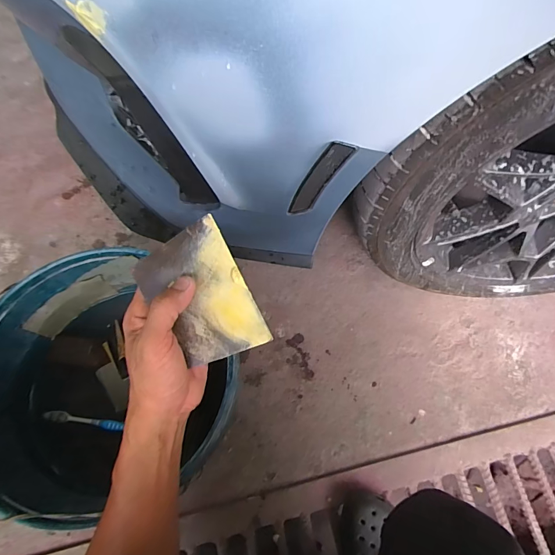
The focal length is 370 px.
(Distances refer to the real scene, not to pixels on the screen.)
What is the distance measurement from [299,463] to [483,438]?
1.151 feet

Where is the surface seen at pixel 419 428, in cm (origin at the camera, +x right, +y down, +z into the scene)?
(27.1, 28.9, 70.2)

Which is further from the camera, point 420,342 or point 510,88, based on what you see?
point 420,342

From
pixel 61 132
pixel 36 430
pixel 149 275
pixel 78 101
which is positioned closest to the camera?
pixel 149 275

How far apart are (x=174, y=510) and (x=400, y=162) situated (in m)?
0.428

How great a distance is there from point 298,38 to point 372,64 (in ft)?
0.195

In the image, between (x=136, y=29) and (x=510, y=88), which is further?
(x=510, y=88)

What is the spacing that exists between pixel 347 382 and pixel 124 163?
57.1 cm

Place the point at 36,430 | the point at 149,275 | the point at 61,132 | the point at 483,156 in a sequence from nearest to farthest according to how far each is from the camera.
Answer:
the point at 149,275, the point at 483,156, the point at 36,430, the point at 61,132

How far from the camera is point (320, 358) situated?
751mm

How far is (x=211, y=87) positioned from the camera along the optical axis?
325 millimetres

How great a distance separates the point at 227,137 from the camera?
374 mm

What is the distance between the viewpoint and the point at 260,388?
0.725 metres

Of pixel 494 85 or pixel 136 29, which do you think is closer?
pixel 136 29

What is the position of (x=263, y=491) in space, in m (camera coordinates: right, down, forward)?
(-0.026, 0.391, 0.661)

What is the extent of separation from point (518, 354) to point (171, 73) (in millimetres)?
801

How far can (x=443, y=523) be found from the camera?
30.1 centimetres

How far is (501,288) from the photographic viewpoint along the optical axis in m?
0.744

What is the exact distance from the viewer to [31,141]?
976mm

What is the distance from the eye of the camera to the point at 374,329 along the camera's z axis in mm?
773

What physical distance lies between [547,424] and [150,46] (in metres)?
0.875

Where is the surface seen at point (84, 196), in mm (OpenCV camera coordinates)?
(-462, -192, 882)

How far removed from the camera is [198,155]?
0.407 m
